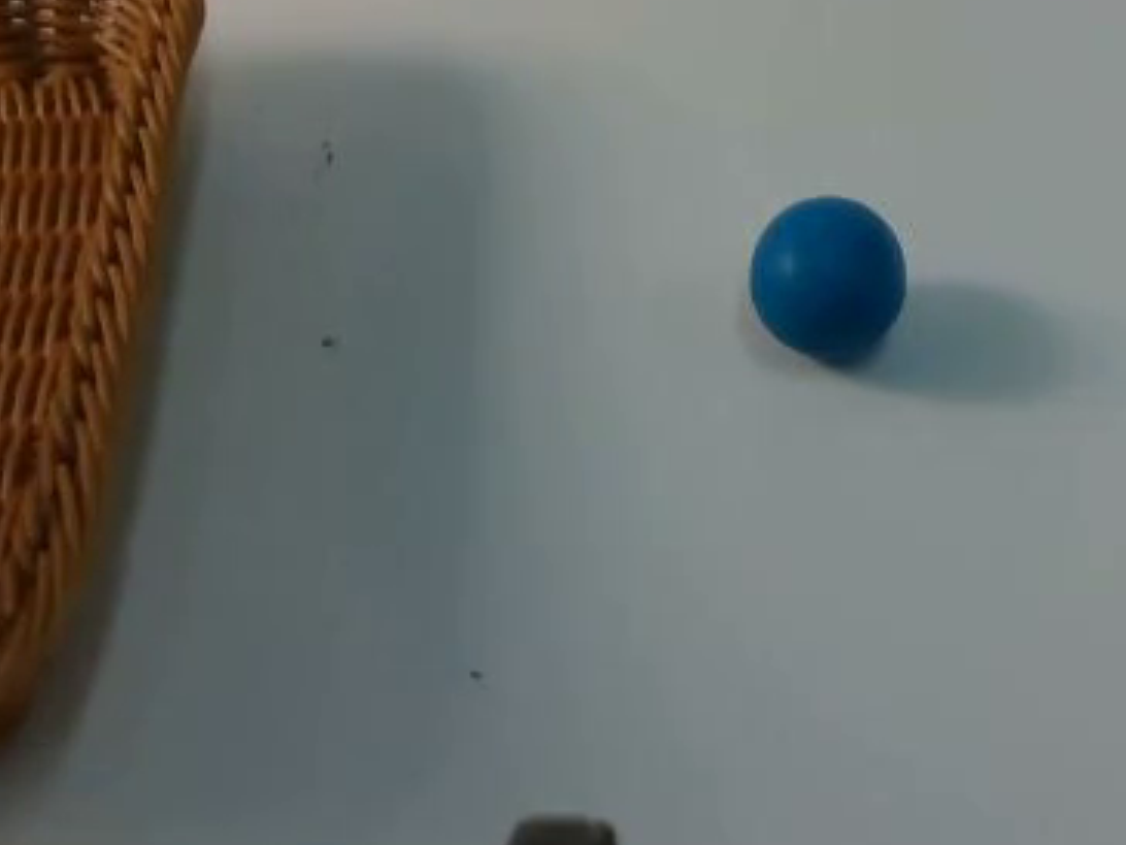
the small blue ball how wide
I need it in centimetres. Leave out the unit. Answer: 4.3
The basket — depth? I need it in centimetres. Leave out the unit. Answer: 48.8
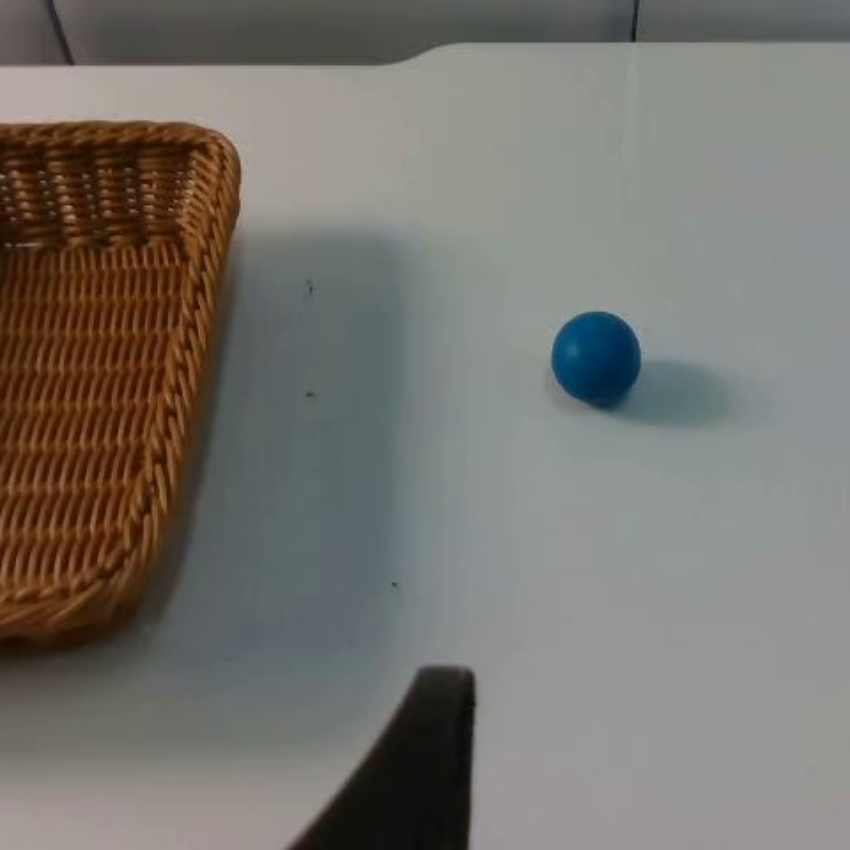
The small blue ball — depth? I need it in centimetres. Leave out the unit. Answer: 49.2
